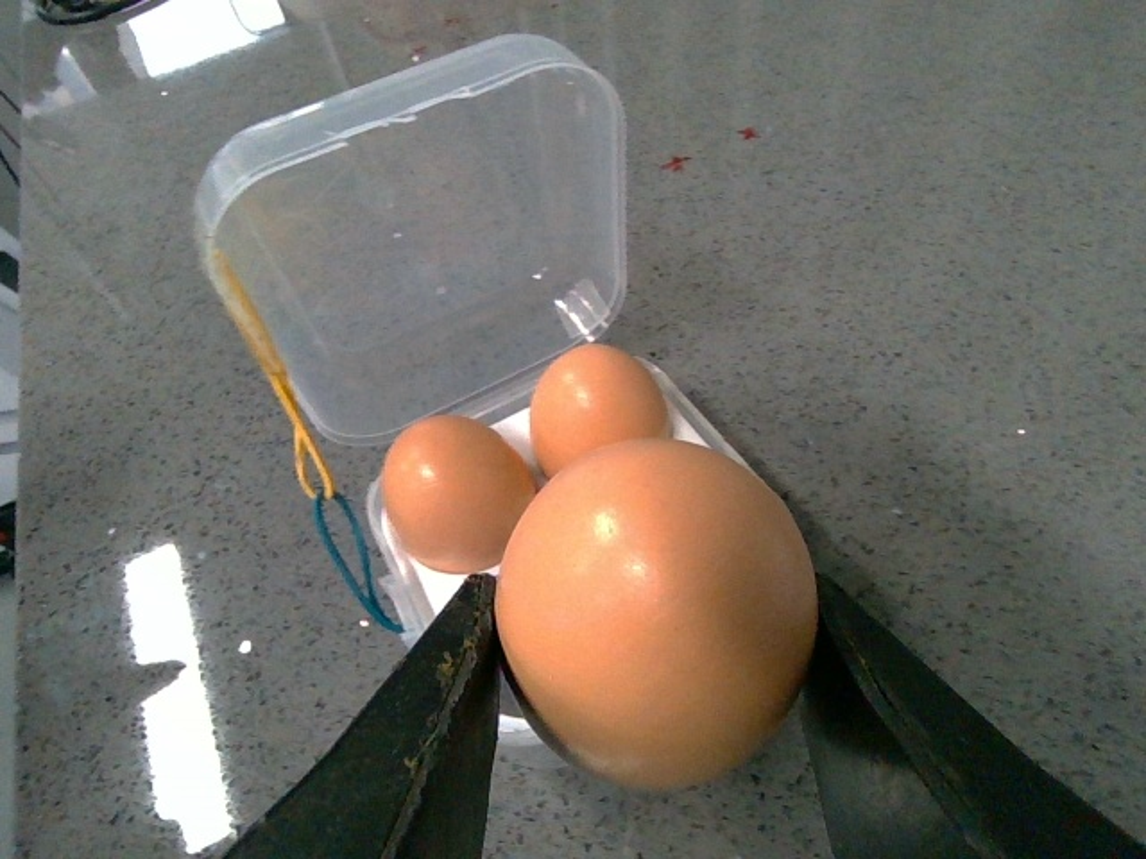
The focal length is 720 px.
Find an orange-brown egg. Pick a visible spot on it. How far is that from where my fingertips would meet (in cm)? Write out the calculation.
Where the fingertips would meet: pixel (630, 598), depth: about 10.0 cm
Orange-brown egg: pixel (598, 398), depth: about 19.5 cm
Ahead = object depth - fingertip depth = 19.5 - 10.0 = 9.5 cm
Right of the fingertips: about -0.1 cm
Down from the fingertips: about -3.4 cm
Straight-line distance = sqrt(ahead^2 + right^2 + down^2) = sqrt(9.5^2 + (-0.1)^2 + (-3.4)^2) = 10.1 cm
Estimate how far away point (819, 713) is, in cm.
8.7
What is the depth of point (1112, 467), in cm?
22.6
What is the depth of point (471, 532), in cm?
18.6
